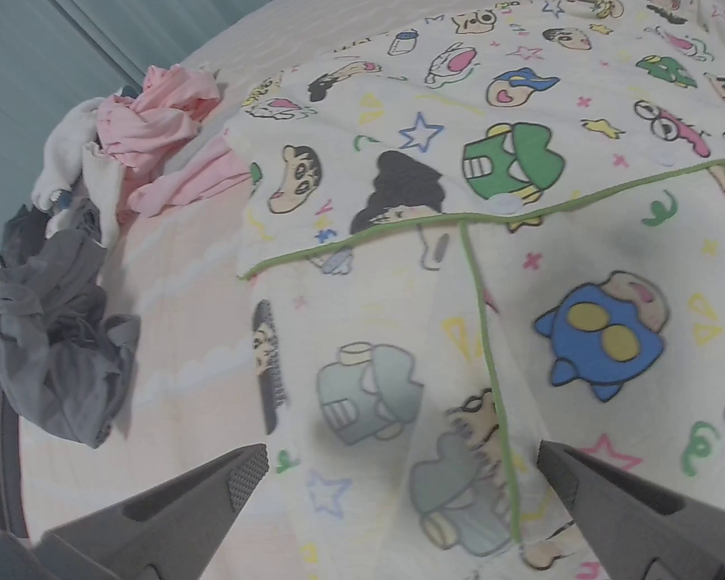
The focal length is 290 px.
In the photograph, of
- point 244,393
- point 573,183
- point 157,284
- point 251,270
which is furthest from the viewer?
point 157,284

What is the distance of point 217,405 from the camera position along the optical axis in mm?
147

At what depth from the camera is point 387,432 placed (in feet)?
0.341

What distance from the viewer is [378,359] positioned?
0.115 metres

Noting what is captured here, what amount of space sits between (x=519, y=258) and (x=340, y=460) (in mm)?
110

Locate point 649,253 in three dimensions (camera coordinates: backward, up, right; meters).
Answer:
(-0.081, 0.017, 0.113)

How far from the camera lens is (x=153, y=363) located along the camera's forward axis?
0.189 meters

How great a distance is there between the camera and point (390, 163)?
0.138 metres

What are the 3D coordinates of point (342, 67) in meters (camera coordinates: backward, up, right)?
(-0.204, 0.181, -0.021)

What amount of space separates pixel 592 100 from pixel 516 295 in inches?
5.03

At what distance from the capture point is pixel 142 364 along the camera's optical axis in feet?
0.642

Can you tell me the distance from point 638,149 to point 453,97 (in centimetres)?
10.9

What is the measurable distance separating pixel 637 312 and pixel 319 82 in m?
0.254

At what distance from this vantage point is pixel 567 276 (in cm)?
9.4

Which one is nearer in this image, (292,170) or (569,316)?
(569,316)

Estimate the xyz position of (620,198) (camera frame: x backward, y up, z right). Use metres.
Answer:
(-0.092, 0.042, 0.109)

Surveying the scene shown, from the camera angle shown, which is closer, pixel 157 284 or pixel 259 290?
pixel 259 290

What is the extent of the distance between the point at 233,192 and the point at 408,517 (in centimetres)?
23.5

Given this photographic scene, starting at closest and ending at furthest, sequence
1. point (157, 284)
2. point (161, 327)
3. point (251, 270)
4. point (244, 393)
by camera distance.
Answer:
point (244, 393) < point (251, 270) < point (161, 327) < point (157, 284)

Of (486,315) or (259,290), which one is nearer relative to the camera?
(486,315)

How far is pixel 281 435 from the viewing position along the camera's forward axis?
4.83 inches

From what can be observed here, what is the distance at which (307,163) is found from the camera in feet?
0.551

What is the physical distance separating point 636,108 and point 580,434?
170mm
